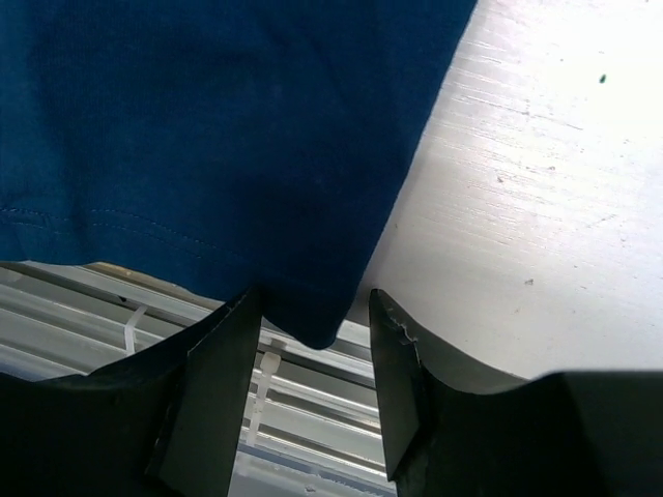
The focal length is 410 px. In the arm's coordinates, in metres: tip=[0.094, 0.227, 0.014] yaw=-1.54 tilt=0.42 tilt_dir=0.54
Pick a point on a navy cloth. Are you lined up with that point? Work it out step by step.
Navy cloth: pixel (218, 147)
Going straight down, the gripper lands at: (314, 299)
Gap right in the image ~ -0.028 m
Gap up in the image ~ 0.055 m
Image right, in the arm's axes = (cos(yaw), sin(yaw)) = (cos(-1.54), sin(-1.54)) = (0.031, -1.000)
Image up, in the arm's axes = (-sin(yaw), cos(yaw)) = (1.000, 0.031)
Move = gap right * image right + gap up * image up = -0.028 * (0.031, -1.000) + 0.055 * (1.000, 0.031) = (0.054, 0.030) m
Target = tip + move = (0.094, 0.227) + (0.054, 0.030) = (0.148, 0.257) m
Length of the move = sqrt(0.054**2 + 0.030**2) = 0.062 m
Lined up (within 0.02 m)? 0.062 >= 0.02, so no
